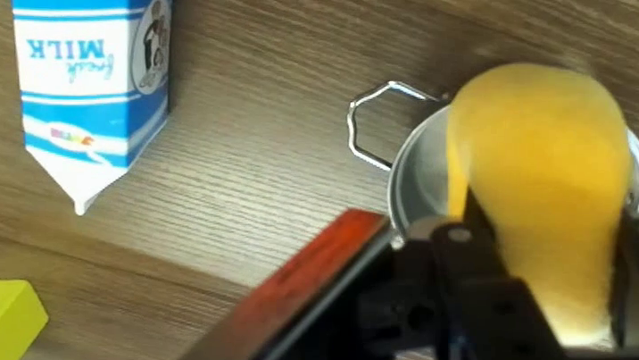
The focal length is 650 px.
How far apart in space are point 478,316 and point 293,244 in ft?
0.733

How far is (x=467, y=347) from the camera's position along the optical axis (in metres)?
0.093

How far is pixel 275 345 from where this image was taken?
0.100 meters

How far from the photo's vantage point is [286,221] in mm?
309

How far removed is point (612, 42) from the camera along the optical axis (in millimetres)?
222

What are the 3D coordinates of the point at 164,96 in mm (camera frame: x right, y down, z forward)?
(-61, -34, 276)

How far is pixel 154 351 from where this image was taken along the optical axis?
0.386 metres

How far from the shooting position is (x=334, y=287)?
0.369 feet

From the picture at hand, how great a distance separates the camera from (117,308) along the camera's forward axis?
0.371 metres

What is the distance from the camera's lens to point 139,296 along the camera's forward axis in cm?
36.2

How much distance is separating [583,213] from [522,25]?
11.3 cm

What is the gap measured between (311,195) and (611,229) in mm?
174

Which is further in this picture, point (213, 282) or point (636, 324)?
point (213, 282)

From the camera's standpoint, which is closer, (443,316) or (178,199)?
(443,316)

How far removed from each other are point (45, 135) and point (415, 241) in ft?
0.585

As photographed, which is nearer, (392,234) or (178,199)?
(392,234)

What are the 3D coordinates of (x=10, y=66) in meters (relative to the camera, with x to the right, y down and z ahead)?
(-0.127, -0.048, 0.294)

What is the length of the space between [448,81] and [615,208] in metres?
0.119

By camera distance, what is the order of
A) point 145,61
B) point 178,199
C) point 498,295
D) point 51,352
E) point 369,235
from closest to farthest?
1. point 498,295
2. point 369,235
3. point 145,61
4. point 178,199
5. point 51,352

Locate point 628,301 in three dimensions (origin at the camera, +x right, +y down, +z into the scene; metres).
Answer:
(0.055, 0.022, 0.111)

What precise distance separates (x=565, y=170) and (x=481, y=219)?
2.3cm

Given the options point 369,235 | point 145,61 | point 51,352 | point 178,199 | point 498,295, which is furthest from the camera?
point 51,352

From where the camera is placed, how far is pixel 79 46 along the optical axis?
231mm
